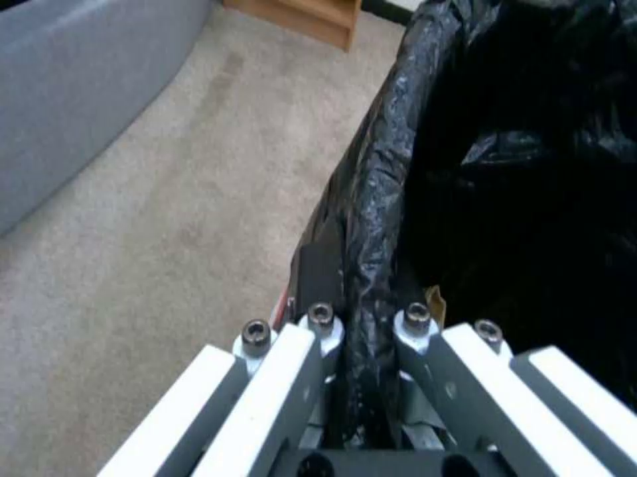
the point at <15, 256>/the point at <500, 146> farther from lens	point at <15, 256>
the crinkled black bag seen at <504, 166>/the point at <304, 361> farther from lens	crinkled black bag seen at <504, 166>
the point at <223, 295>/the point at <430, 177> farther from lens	point at <223, 295>
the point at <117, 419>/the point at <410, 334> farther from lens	point at <117, 419>
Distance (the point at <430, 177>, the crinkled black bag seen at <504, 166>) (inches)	1.7
